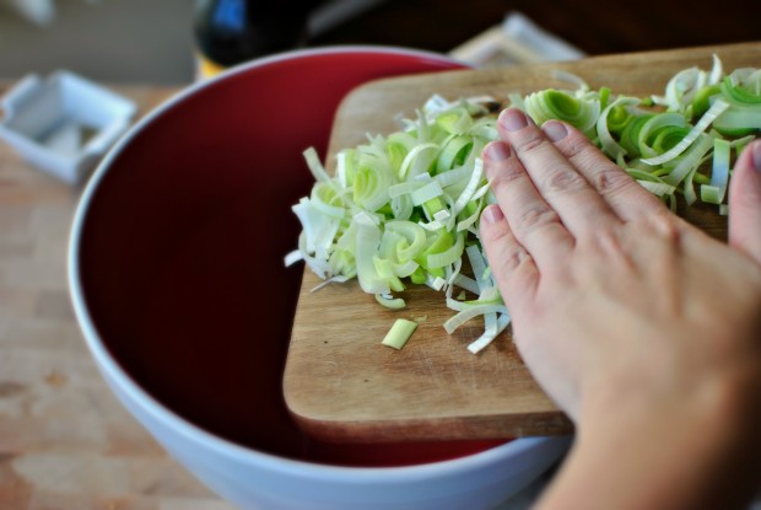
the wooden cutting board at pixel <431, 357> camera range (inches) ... 22.8
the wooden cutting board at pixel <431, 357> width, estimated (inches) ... 8.6
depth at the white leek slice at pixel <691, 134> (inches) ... 24.5
